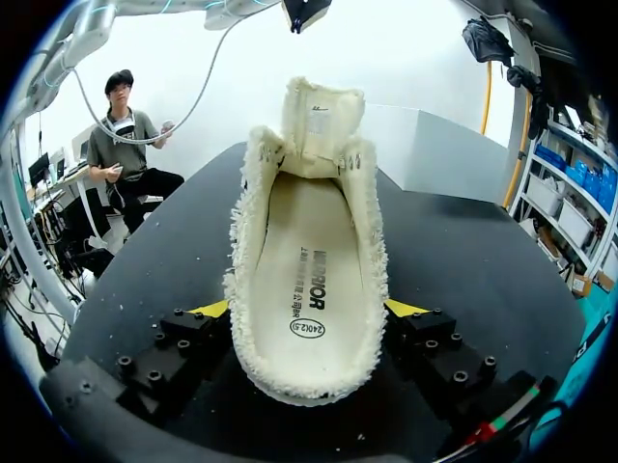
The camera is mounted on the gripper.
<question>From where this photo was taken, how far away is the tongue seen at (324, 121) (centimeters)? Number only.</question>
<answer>15.5</answer>
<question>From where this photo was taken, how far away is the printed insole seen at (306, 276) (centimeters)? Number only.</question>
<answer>11.1</answer>
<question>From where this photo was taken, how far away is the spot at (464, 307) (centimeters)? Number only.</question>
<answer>12.6</answer>
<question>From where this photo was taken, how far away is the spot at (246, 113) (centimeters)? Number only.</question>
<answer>125.1</answer>
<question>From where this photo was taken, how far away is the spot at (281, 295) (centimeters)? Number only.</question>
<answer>9.9</answer>
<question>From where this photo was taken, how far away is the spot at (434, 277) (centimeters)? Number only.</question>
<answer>15.7</answer>
